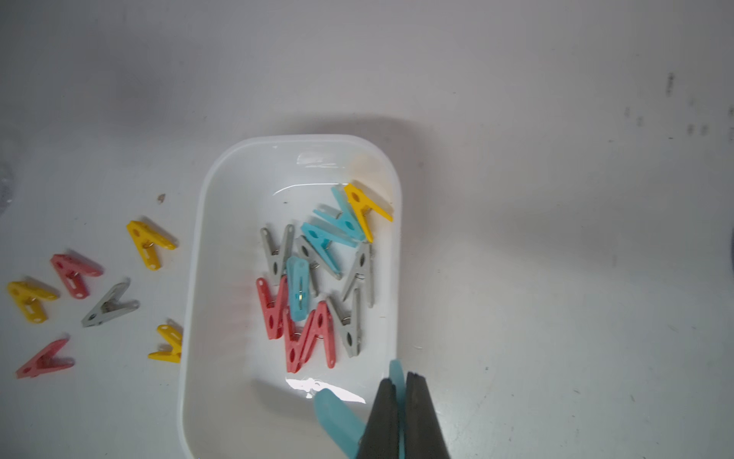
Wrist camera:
Which of the spot at pixel (151, 17) or the spot at pixel (431, 161) is the shorter distance from the camera?
Answer:
The spot at pixel (431, 161)
Give the depth of the spot at pixel (336, 235) relative to the camera. Roughly is fine.
Answer:
24 centimetres
Give me the range from the camera to the spot at pixel (293, 247). Roughly is fine.
Answer:
25 centimetres
From the camera, how far is the spot at pixel (340, 159)? Roughly is fine.
Answer:
22 centimetres
Not the pixel distance, the real one: how far is the spot at pixel (340, 159) from the spot at pixel (293, 247)? Roughly is fine.
Answer:
9 centimetres
How far does the spot at pixel (624, 142) lie from the point of view of this shot? Roughly is fine.
Answer:
23 centimetres
depth of the spot at pixel (390, 235)
Roughly is fine.
Answer:
24 centimetres
how far away is the spot at pixel (624, 142) from the spot at pixel (431, 161)
Roughly is fine.
Answer:
17 centimetres
